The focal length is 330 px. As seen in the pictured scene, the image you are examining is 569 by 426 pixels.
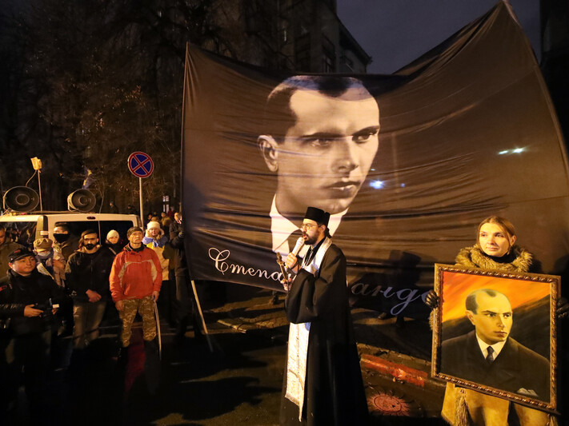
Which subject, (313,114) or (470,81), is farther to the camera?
(313,114)

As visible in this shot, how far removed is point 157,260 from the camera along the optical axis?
4769 millimetres

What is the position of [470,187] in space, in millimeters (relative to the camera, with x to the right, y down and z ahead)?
(1612, -222, 2893)

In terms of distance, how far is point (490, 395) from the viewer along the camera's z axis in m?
2.20

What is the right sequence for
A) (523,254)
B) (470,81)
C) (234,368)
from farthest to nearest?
(234,368)
(470,81)
(523,254)

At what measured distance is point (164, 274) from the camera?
861 centimetres

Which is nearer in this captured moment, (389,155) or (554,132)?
(554,132)

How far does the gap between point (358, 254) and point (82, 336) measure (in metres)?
3.93

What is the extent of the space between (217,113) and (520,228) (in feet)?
10.4

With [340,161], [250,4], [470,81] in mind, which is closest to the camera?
[470,81]

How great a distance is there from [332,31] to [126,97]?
23.6 m

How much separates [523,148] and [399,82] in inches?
49.6

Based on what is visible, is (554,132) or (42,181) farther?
(42,181)

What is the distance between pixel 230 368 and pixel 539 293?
141 inches

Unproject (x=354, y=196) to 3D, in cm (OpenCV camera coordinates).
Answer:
(72, -17, 343)

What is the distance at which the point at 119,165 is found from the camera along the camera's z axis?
1302 centimetres

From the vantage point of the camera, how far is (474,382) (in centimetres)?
227

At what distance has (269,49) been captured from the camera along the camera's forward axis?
13.1m

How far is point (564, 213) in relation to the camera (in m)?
2.49

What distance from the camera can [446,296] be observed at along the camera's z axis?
239 centimetres

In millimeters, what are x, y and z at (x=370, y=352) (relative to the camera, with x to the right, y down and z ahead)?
(1211, 1971, 4702)

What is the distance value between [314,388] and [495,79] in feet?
9.63

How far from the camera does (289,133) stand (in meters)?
3.69
